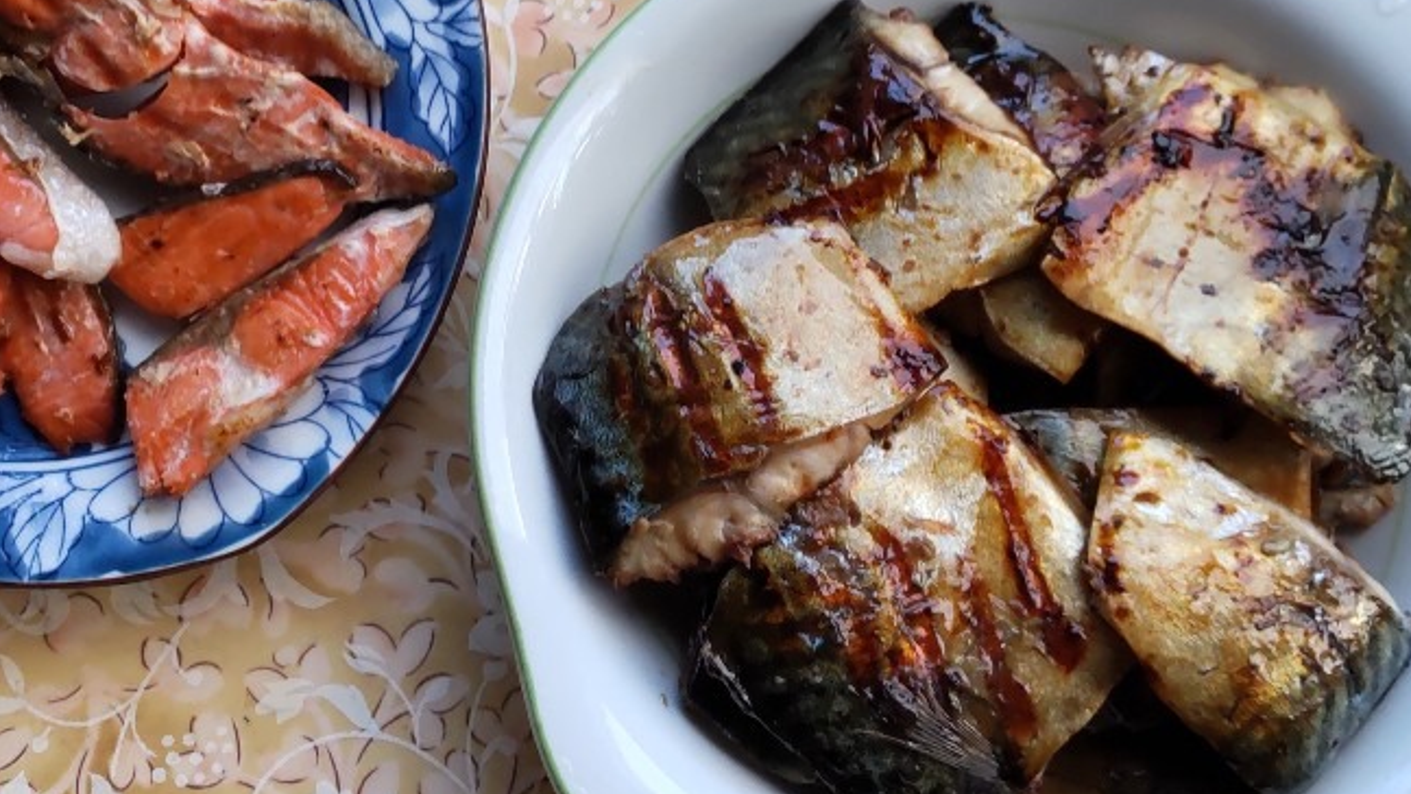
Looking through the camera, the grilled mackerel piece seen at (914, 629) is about 37cm away.
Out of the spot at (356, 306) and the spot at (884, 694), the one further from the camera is the spot at (356, 306).
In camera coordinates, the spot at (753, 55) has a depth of 41cm.
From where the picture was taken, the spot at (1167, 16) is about 41cm away.
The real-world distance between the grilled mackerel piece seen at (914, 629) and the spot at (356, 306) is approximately 14cm.
